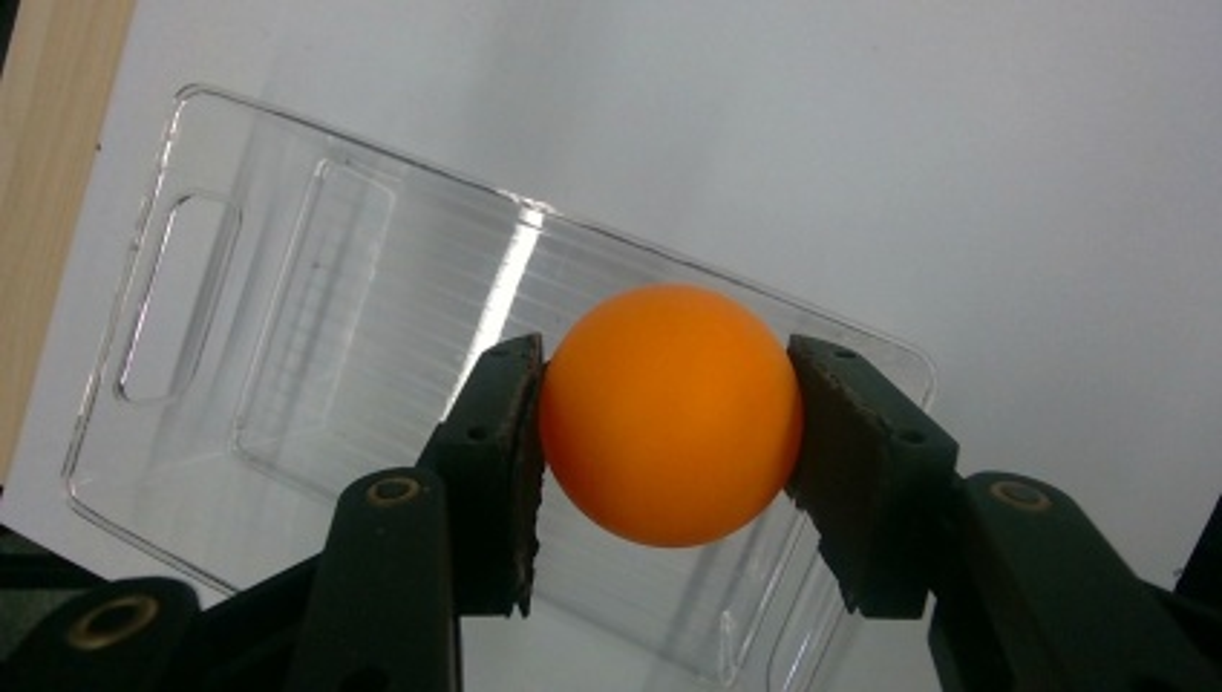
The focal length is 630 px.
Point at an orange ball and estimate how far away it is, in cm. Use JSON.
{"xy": [667, 396], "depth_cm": 7.7}
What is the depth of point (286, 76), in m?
0.294
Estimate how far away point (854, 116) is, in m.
0.245
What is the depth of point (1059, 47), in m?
0.230
